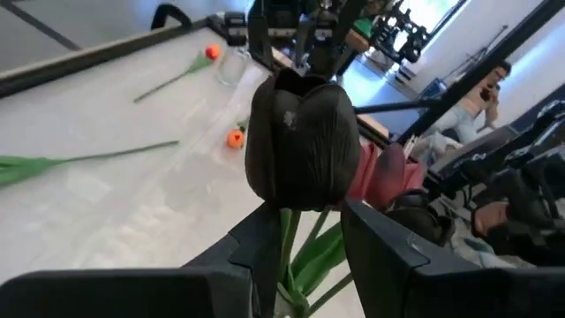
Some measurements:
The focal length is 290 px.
I'd like to know how much farther point (115,20) is than point (32,170) from where the camera is.
1.752 m
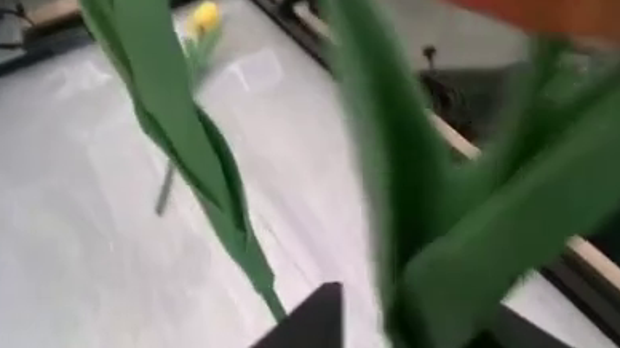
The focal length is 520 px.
I'd like to know how much farther point (61,265) is than point (299,345) from where the camera is.
0.366 m
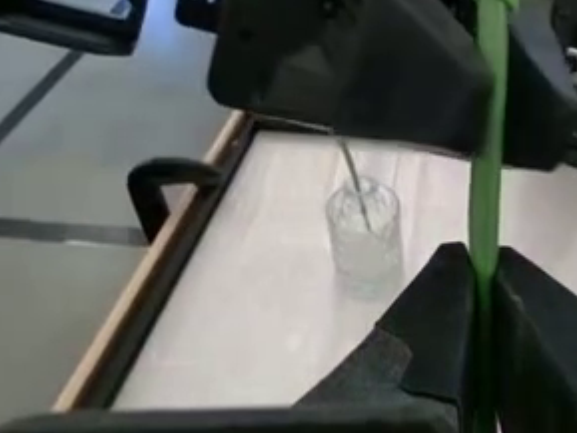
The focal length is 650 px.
I'd like to know how much farther point (128,104) is than point (416,398) from where the camera is.
2.380 m
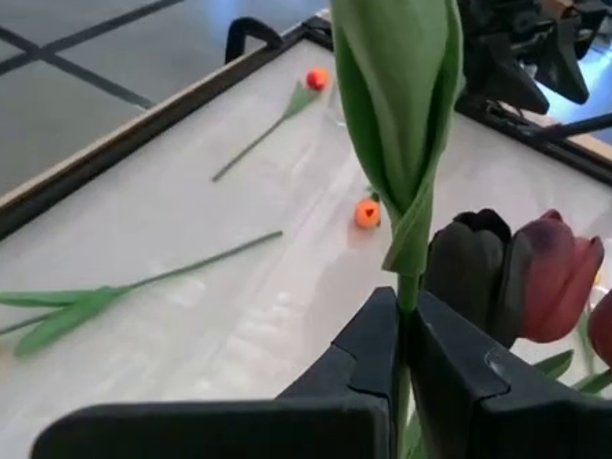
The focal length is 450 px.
I'd like to know how much farther point (3,147) is than point (321,385) from where the camera is.
1.614 m
